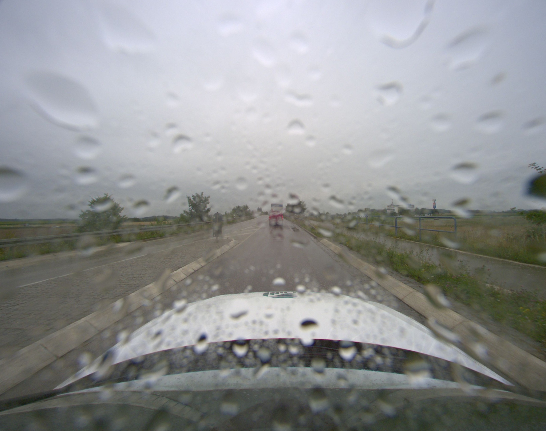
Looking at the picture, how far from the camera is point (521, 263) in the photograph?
5391 mm

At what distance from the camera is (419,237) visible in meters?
9.94

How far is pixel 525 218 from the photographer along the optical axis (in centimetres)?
670

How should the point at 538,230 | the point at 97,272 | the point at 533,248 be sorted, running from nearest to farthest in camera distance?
1. the point at 97,272
2. the point at 533,248
3. the point at 538,230

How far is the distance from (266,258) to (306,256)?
1.47m

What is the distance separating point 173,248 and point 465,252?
36.9 ft

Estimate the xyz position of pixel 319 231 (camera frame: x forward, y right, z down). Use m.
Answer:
(15.07, 3.11, 1.23)

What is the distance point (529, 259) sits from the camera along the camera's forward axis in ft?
17.7

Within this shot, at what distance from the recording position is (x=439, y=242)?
8564 millimetres

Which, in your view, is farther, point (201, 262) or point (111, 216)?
point (111, 216)

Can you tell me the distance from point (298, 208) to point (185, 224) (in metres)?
57.1

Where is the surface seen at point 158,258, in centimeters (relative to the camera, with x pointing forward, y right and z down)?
(674, -390, 143)

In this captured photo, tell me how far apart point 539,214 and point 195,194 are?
33972mm

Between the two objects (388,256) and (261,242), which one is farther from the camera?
(261,242)

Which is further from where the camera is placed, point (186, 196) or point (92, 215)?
point (186, 196)

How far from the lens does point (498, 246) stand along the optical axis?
634 centimetres

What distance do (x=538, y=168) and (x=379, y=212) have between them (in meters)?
25.4

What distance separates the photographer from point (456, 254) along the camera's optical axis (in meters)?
6.59

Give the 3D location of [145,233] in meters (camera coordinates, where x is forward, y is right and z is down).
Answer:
(15.21, -9.81, 1.44)

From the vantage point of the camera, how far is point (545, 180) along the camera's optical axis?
6.69 meters

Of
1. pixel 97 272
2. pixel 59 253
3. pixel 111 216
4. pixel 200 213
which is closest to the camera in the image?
pixel 97 272

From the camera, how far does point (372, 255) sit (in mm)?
6353

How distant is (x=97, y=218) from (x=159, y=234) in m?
6.32
